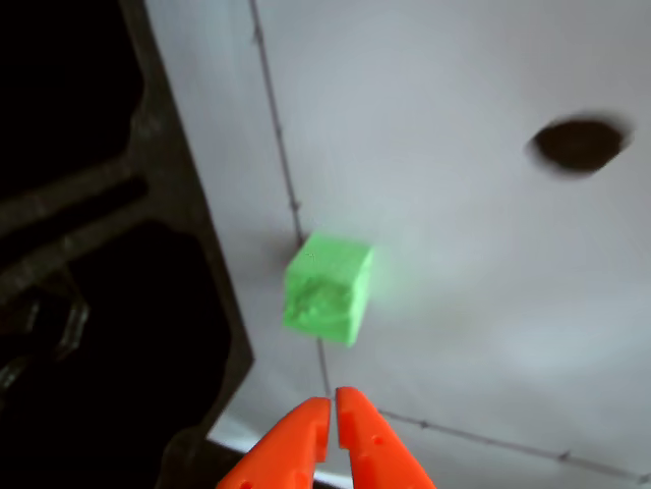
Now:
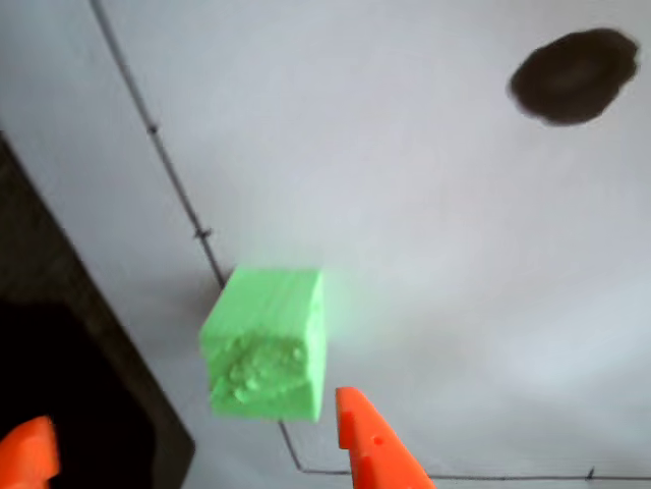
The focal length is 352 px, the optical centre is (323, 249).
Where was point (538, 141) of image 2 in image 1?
[548, 185]
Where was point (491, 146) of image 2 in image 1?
[513, 182]
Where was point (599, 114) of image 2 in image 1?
[595, 172]
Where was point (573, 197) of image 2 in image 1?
[568, 228]
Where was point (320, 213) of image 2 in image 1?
[381, 207]
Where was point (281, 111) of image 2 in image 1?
[367, 134]
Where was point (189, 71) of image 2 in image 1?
[311, 99]
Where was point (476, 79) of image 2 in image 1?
[509, 136]
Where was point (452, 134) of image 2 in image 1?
[485, 170]
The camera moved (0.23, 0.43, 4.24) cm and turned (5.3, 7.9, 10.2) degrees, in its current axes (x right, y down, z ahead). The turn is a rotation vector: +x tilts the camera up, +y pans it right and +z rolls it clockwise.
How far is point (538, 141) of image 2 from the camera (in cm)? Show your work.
In image 1: (548, 185)
Lens distortion: small
With the camera's turn undone = (548, 185) rotated by (-5.3, -7.9, -10.2) degrees = (472, 190)
Shift in x = 472 - 538 = -66 px
Pixels from centre = 472 - 323 = 149 px
Depth = (focal length * move right - pixels from centre * move ahead) / shift = (352 * 0.23 - 149 * 4.24) / (-66) = (80.96 - 631.76) / (-66) = -550.8 / (-66) = 8.3 cm
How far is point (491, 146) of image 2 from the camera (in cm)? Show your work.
In image 1: (513, 182)
Lens distortion: small
With the camera's turn undone = (513, 182) rotated by (-5.3, -7.9, -10.2) degrees = (441, 192)
Shift in x = 441 - 491 = -50 px
Pixels from centre = 441 - 323 = 118 px
Depth = (focal length * move right - pixels from centre * move ahead) / shift = (352 * 0.23 - 118 * 4.24) / (-50) = (80.96 - 500.32) / (-50) = -419.36 / (-50) = 8.4 cm
